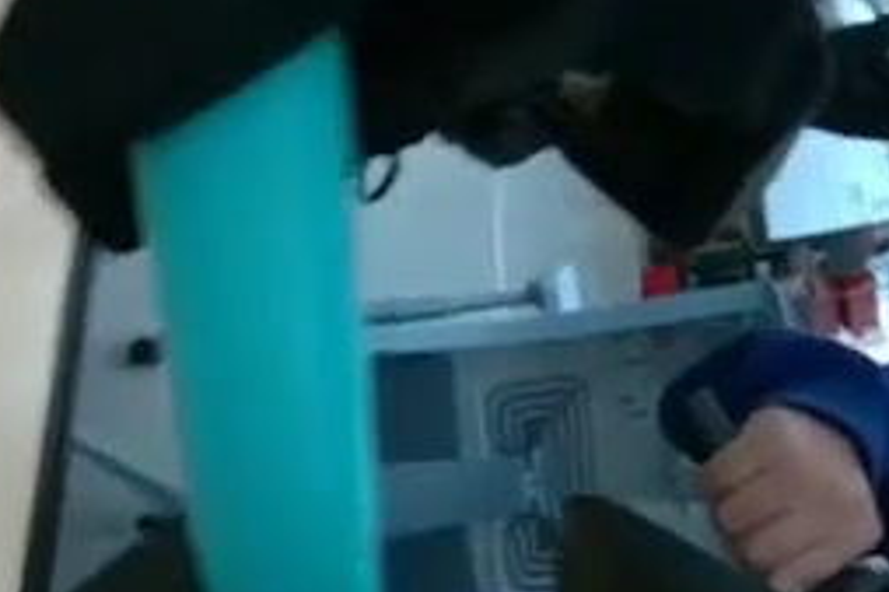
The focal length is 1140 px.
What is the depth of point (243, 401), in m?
0.087
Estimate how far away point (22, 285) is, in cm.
51.3
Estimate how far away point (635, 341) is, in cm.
153.5
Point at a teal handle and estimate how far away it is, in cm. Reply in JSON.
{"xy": [239, 176], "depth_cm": 8.9}
